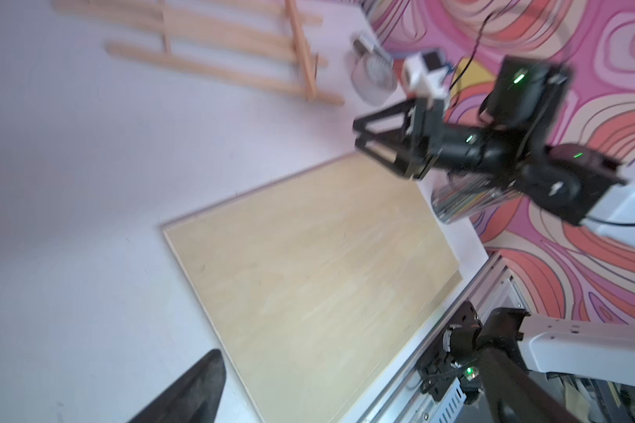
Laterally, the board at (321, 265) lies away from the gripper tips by 4.9 centimeters left.
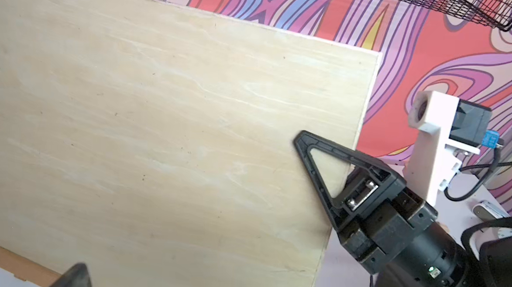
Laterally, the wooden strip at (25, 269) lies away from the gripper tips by 23.9 centimeters left.
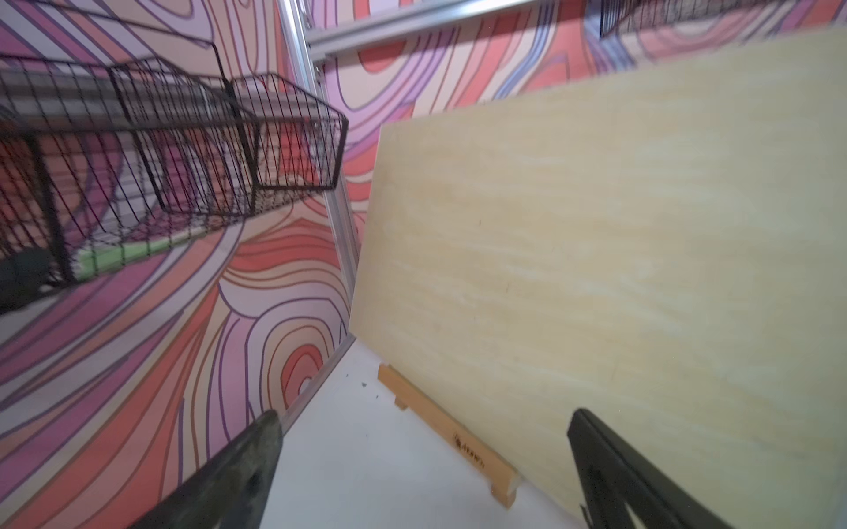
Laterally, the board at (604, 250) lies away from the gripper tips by 12.7 centimeters right.
